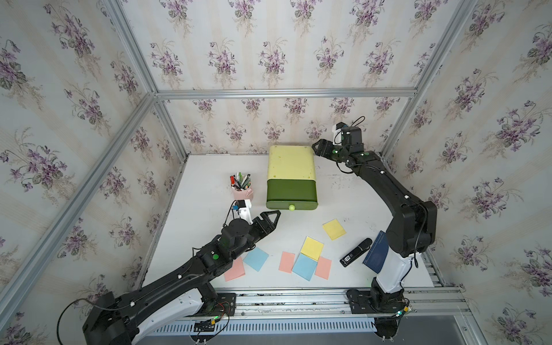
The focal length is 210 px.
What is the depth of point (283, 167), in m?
0.874
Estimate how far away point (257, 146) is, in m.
1.232
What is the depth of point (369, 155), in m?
0.649
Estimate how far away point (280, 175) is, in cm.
84.4
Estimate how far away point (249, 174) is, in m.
0.960
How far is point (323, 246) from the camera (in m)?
0.882
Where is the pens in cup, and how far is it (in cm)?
(238, 181), 98.2 cm
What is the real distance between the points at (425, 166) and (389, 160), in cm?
27.9
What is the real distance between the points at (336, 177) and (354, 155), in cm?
48.4
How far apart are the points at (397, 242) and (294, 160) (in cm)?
50.1
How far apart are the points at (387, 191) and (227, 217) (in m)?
0.424
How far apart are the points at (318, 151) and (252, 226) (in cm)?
37.7
